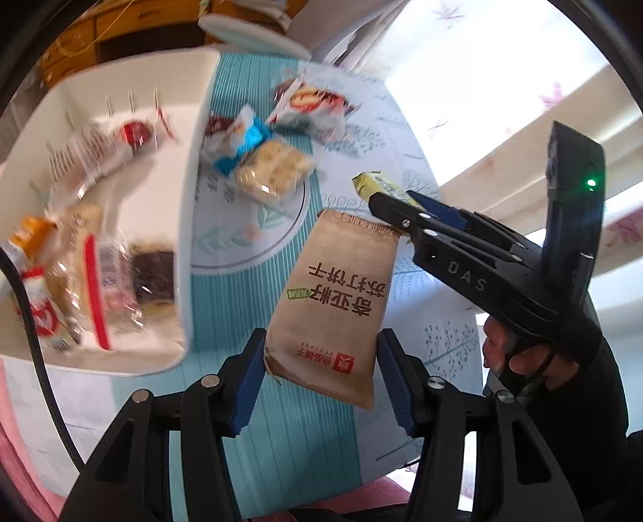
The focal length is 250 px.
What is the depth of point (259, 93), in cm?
29.8
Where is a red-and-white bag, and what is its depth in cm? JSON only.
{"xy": [314, 105], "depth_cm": 25.2}
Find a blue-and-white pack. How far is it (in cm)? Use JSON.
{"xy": [237, 141], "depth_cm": 22.7}
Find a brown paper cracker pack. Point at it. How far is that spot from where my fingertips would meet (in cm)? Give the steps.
Where the fingertips would meet: at (319, 336), depth ≈ 13.1 cm
Brown paper cracker pack: at (338, 297), depth ≈ 12.5 cm
Ahead = object depth − fingertip depth = 12.5 − 13.1 = -0.6 cm
Right of the fingertips ≈ 0.9 cm
Down from the fingertips ≈ -2.2 cm
Distance = √(ahead² + right² + down²) = √((-0.6)² + 0.9² + (-2.2)²) = 2.5 cm
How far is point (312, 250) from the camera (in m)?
0.136
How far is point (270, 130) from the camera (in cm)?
28.5
